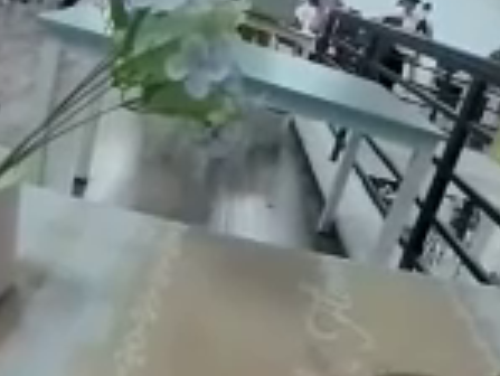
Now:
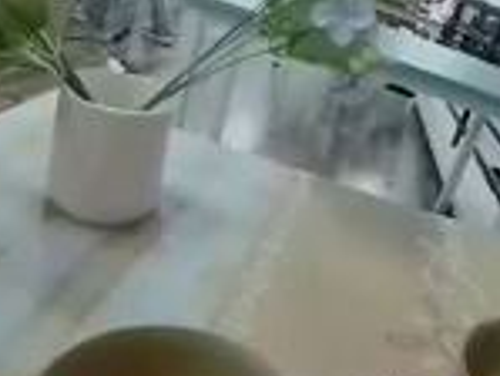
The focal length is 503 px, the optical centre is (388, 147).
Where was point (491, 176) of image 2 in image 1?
[371, 186]
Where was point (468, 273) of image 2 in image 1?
[352, 316]
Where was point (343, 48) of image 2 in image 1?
[201, 101]
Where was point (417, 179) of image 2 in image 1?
[298, 197]
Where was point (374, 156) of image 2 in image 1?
[252, 176]
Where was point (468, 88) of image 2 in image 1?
[343, 108]
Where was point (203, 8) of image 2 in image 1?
[63, 38]
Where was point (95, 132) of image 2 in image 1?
out of view
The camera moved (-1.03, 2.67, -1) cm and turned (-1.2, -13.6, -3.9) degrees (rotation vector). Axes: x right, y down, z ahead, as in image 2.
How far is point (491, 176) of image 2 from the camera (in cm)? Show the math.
Match in image 1: (371, 186)
Lens distortion: small
Corrected for the turn = (371, 186) rotated by (1.2, 13.6, 3.9) degrees = (489, 179)
Shift in y = 179 − 176 = 3 px, too small to triangulate
Depth by eye ≈ 243.4 cm
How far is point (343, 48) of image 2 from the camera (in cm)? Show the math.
Match in image 1: (201, 101)
Lens distortion: too large to triangulate
Depth by eye ≈ 35.0 cm
